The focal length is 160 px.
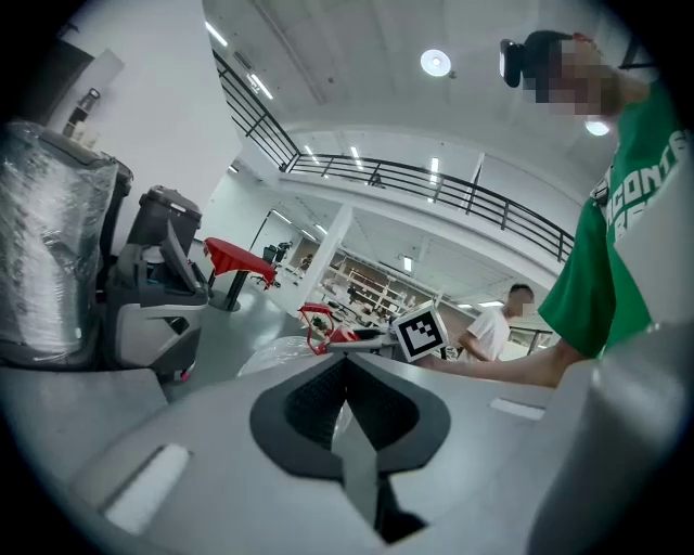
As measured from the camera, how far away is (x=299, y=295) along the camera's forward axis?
2962 mm

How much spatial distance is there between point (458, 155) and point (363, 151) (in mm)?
3512

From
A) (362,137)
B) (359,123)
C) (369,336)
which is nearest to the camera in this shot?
(369,336)

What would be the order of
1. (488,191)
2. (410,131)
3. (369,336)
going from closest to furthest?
(369,336), (488,191), (410,131)

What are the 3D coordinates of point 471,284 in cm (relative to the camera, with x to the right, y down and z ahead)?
(360.6, 24.7, 404.8)

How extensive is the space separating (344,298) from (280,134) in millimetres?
4680

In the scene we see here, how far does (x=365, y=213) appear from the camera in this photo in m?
2.943

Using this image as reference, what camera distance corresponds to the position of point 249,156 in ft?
9.583

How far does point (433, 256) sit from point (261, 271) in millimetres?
3786

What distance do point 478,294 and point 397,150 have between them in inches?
212.92

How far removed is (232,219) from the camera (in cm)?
439.4

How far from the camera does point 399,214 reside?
259.7cm

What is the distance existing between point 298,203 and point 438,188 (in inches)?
171.18

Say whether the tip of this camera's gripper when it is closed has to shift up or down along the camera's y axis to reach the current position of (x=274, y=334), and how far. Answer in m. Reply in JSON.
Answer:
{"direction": "down", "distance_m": 0.744}

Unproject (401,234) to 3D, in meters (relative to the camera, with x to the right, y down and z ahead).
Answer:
(1.370, -1.010, 3.824)

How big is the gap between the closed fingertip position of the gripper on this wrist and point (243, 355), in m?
1.740

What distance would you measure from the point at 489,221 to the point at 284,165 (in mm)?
5131

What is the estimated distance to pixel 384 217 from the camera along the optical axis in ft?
8.972

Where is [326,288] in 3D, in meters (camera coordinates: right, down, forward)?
(-0.360, 0.251, 3.161)

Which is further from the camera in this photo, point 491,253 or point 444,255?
point 444,255

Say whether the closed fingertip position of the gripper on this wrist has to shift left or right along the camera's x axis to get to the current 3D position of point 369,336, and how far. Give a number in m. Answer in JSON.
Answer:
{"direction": "right", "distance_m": 0.039}

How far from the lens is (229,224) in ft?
14.394

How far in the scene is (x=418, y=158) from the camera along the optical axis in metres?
4.645

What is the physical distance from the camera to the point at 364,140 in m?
5.045

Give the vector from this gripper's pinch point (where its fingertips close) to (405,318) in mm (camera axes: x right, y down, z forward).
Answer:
(78, 8, 117)

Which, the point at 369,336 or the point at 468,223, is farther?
the point at 468,223

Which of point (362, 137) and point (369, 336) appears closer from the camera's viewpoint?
point (369, 336)
